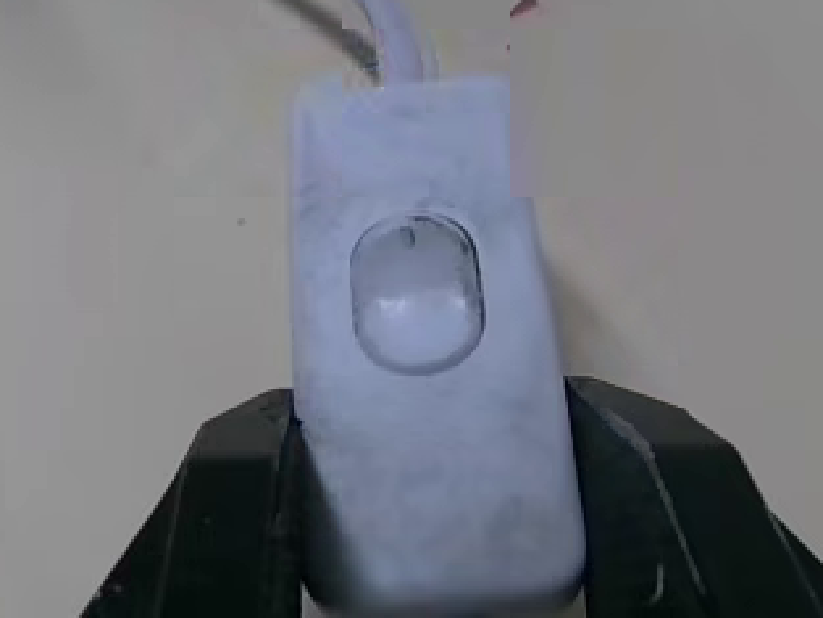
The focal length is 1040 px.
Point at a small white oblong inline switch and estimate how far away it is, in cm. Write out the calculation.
Location: (414, 277)
Endpoints: (353, 302), (478, 287)
Span in the image = √((478 - 353)² + (302 - 287)²) = 126 px
Physical span ≈ 1.1 cm
Distance = focal length · physical span / span in the image = 1040 · 1.1 / 126 = 9.1 cm
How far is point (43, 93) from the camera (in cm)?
16.8
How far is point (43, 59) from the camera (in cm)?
17.3
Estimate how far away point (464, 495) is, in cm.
8.5
